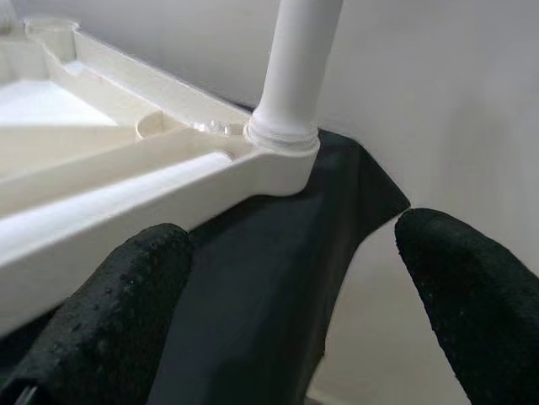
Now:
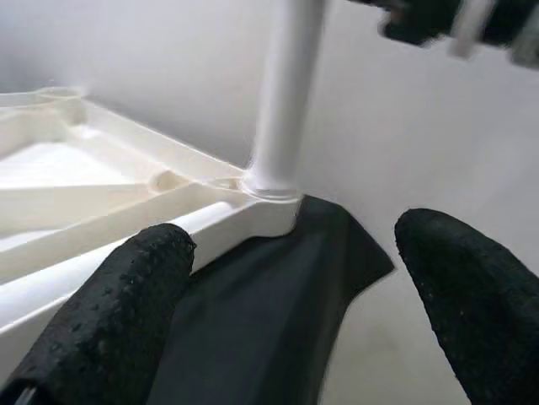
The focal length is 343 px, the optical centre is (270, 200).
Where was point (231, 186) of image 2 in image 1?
moved
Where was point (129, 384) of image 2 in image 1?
on the gripper
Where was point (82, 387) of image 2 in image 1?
on the gripper
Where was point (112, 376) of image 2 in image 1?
on the gripper
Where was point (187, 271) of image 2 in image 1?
on the gripper
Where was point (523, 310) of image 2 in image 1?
on the gripper
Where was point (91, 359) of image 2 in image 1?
on the gripper
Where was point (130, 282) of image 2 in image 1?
on the gripper
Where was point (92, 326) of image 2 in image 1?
on the gripper
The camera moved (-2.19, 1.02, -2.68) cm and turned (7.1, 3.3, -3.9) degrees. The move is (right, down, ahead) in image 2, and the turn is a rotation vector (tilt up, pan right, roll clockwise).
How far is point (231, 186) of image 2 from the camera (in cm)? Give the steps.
Match in image 1: it moved, so can't triangulate
Estimated depth ≈ 32.1 cm
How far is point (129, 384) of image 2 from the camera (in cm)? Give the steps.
Match in image 1: it moves with the camera, so can't triangulate
Estimated depth ≈ 6.2 cm
